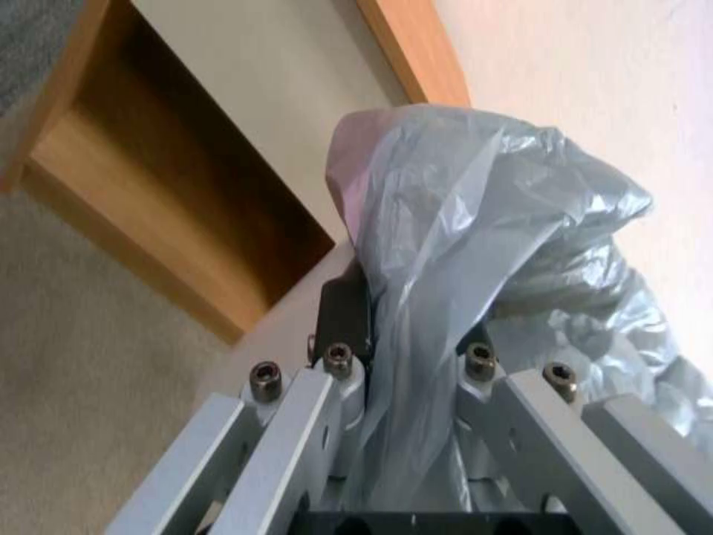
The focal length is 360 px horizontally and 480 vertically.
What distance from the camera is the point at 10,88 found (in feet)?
1.46

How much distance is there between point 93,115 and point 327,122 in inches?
12.78

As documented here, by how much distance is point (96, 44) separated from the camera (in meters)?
0.36

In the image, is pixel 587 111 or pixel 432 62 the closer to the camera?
pixel 432 62

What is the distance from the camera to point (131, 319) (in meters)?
0.48

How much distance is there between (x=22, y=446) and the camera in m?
0.36

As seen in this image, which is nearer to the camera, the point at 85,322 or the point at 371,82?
the point at 371,82

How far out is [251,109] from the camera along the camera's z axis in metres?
0.34

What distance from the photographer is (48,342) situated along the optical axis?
15.71 inches

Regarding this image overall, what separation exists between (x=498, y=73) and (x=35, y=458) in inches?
30.54

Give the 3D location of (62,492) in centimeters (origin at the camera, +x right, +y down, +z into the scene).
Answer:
(-30.6, 17.6, 37.2)

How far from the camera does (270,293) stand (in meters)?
0.61

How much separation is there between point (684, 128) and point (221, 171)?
879 mm

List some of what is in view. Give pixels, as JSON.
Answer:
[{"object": "garbage bag", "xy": [460, 224]}]

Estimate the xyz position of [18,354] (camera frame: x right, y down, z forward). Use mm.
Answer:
(-357, 69, 377)

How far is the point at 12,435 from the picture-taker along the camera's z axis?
1.162ft

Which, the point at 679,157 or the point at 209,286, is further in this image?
the point at 679,157

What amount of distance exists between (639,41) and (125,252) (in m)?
0.85
